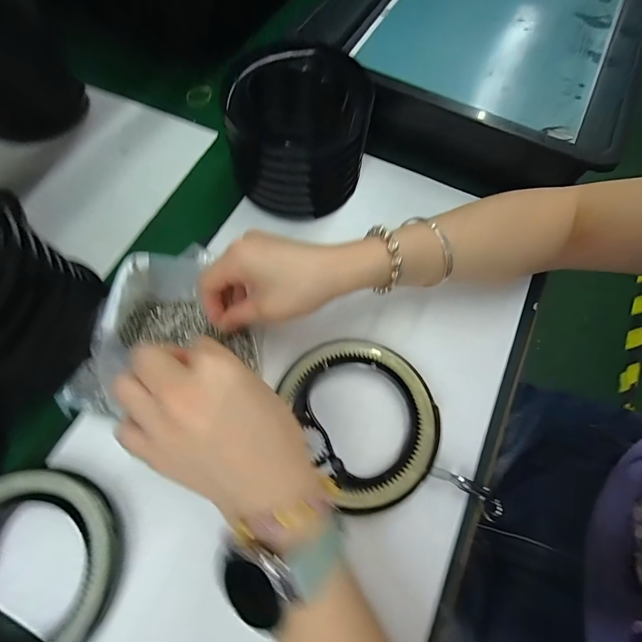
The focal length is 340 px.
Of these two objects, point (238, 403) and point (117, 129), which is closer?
point (238, 403)

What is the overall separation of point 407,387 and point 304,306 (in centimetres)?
11.4

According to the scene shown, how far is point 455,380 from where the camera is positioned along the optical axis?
332 mm

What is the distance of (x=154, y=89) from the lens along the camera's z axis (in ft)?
1.901

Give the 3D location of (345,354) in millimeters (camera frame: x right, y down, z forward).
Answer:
(21, 28, 294)

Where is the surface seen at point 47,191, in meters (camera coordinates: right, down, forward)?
(-0.316, -0.150, 0.395)

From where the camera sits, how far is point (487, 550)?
34.7 cm

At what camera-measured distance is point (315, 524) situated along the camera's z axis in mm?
164

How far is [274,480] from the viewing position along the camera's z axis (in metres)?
0.166

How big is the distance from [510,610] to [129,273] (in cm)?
45.0

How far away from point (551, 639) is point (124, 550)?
36.4 cm

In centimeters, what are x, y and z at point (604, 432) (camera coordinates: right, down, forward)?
(30.1, 11.9, 36.4)

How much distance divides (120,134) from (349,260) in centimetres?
37.4

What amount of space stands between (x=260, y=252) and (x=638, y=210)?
267 mm

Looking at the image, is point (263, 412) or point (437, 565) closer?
point (263, 412)

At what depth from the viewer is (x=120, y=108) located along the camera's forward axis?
440 mm

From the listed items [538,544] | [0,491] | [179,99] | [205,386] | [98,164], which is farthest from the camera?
[179,99]

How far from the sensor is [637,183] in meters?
0.250

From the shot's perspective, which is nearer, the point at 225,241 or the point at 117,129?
the point at 225,241

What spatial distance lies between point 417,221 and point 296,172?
117 mm

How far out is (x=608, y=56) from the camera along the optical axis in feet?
1.552

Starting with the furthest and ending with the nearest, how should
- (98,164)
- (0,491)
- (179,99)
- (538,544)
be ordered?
(179,99) → (98,164) → (538,544) → (0,491)

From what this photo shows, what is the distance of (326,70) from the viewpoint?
1.046 feet
